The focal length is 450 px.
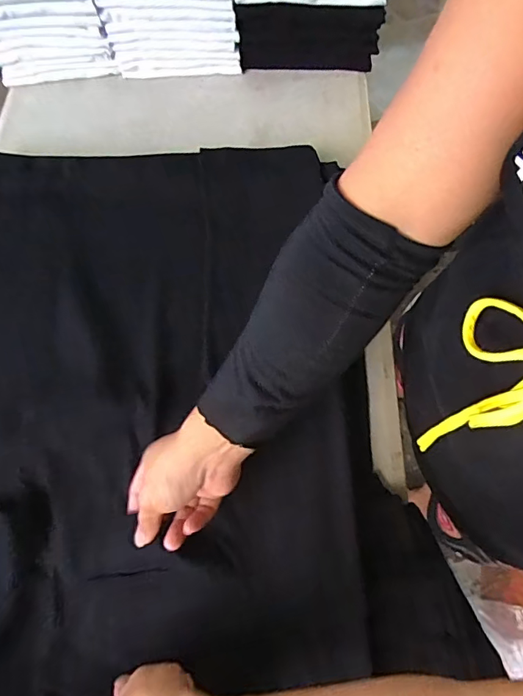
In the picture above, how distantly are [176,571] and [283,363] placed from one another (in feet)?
0.852

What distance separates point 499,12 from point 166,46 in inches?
26.63

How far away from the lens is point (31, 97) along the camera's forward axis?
75.1 cm

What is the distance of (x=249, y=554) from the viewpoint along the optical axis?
46.7 centimetres

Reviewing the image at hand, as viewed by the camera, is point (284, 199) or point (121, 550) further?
point (284, 199)

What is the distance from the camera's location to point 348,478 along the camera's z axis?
48.8 centimetres

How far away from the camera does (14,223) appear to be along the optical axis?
2.043ft

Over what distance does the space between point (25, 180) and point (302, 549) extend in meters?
0.597

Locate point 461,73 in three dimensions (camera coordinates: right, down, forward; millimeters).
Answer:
(97, -133, 195)

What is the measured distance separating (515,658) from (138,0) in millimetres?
1531

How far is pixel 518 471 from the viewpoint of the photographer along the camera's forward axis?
1.106 ft

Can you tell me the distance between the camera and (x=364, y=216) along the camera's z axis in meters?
0.271

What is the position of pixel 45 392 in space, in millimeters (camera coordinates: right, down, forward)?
(-238, 44, 539)

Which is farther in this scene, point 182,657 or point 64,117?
point 64,117

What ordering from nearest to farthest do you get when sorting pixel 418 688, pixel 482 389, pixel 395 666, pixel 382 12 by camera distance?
pixel 418 688
pixel 482 389
pixel 395 666
pixel 382 12

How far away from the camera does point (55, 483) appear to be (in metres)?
0.512

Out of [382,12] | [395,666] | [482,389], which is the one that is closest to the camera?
[482,389]

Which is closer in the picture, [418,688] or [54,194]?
[418,688]

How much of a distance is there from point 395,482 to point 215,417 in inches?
9.86

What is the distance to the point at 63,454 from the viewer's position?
51.7 cm

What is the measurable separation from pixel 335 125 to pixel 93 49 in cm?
41.4

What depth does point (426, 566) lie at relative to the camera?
1.456 feet

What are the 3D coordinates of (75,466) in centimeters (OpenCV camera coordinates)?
(-19.2, 11.9, 51.6)
